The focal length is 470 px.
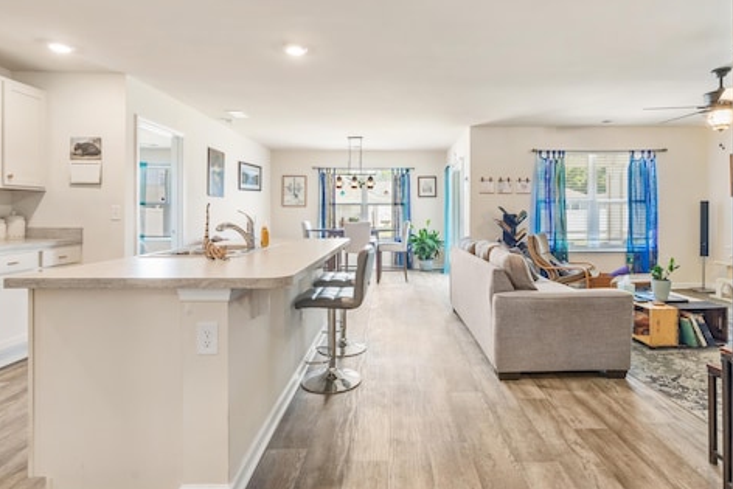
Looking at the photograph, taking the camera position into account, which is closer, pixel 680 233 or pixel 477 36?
pixel 477 36

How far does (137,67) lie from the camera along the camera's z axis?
4034 mm

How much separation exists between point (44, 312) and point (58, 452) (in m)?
0.58

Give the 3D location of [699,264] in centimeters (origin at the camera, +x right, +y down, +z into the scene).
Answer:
(492, 30, 653)

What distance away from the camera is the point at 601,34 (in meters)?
3.06

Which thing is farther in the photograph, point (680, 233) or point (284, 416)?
point (680, 233)

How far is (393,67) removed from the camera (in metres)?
3.88

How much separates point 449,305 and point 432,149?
422cm

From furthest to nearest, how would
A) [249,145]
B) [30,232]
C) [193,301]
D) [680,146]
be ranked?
[249,145]
[680,146]
[30,232]
[193,301]

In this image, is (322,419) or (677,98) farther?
(677,98)

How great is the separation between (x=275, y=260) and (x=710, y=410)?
89.5 inches

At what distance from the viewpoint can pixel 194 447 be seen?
2024 millimetres

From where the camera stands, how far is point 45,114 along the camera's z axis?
4.31m

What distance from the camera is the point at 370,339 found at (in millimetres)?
4366

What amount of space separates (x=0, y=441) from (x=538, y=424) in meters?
2.84

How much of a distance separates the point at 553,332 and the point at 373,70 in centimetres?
258

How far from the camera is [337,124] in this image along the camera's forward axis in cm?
647

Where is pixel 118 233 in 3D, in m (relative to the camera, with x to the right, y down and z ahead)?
(-2.16, -0.11, 4.35)

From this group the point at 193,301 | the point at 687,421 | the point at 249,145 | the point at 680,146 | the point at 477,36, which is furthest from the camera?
the point at 249,145

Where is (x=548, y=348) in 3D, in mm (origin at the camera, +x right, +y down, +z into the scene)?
(1304, 734, 3280)

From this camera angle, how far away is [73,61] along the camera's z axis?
12.9ft

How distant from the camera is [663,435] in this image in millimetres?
2438

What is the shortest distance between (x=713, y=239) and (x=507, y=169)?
3177 millimetres
